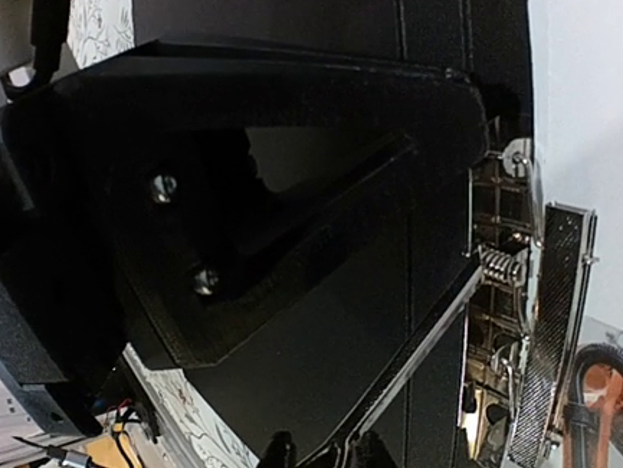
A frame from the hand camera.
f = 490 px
distant one of the metal spring clip at (507,280), point (236,91)	metal spring clip at (507,280)
depth of point (400,2) (cm)	11.4
nearest pick (point (433,458), point (574,216))	point (574,216)
nearer item, point (15,354) vs point (276,344)	point (15,354)
3D dist the metal spring clip at (507,280) to point (574,216) (cm)	2.4
point (276,344) to point (156,304) straight line (cm)	12.8
camera-to-point (156,304) distance (cm)	9.3
